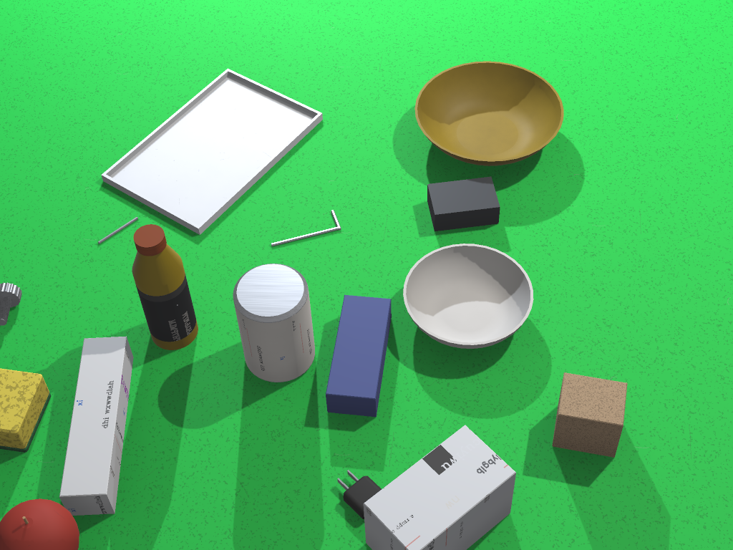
Query: Find which of pixel (464, 124) and the box at (97, 427) lies farther from the camera.
A) the box at (97, 427) B) pixel (464, 124)
Result: B)
Query: Depth of the can at (275, 321) from the viewer?
A) 107 centimetres B) 27 centimetres C) 54 centimetres D) 214 centimetres
Result: A)
Query: What distance separates the bottle at (163, 290) from the camera?
A) 301 centimetres B) 111 centimetres C) 183 centimetres D) 67 centimetres
Result: B)
Query: How much distance separates the camera from pixel (373, 135)?
A) 139 centimetres B) 88 centimetres
Result: A)
Query: How far is it from pixel (694, 356) over to the bottle at (163, 290)?
A) 38 centimetres B) 55 centimetres
Result: B)
